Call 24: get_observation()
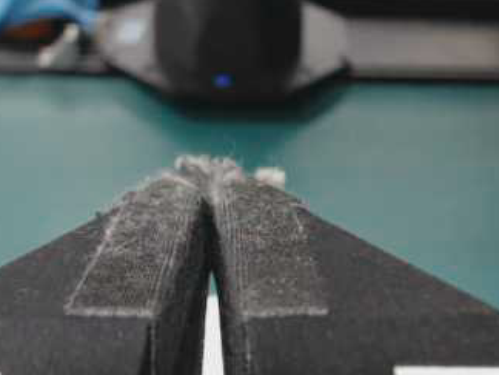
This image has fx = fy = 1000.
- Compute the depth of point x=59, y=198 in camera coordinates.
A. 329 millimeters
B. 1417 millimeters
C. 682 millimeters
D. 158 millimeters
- C
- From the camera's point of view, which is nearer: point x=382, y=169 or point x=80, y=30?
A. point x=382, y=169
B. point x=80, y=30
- A
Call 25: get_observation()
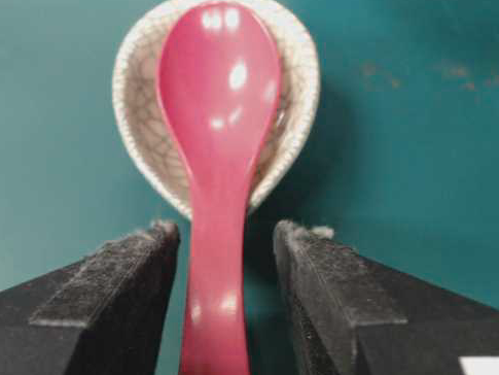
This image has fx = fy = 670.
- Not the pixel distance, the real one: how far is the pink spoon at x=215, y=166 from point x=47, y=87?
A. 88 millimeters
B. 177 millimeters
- A
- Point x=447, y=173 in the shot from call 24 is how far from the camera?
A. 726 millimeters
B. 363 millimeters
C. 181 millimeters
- A
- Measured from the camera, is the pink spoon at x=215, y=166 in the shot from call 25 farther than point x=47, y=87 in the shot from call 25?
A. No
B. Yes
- A
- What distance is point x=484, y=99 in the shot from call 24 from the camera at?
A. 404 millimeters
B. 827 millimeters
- B
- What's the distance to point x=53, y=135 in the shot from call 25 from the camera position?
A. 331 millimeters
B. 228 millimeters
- B
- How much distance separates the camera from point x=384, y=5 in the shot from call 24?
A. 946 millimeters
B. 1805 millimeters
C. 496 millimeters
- A
